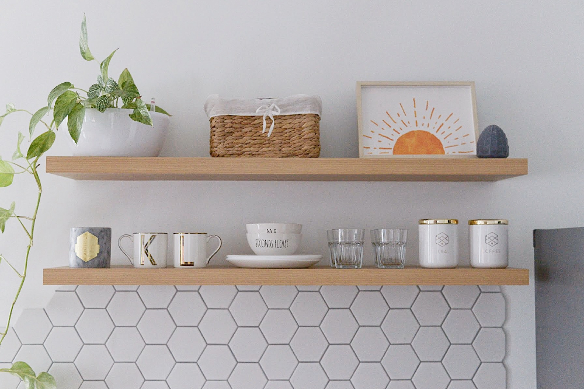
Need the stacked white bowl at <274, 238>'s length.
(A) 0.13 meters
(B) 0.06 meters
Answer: A
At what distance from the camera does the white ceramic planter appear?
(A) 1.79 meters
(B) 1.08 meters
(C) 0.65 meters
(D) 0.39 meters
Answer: A
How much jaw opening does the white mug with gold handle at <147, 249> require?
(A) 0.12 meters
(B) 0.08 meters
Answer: A
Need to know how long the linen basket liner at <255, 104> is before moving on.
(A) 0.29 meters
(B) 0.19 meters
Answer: A
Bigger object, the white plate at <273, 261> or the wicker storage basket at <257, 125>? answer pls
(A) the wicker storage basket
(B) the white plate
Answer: A
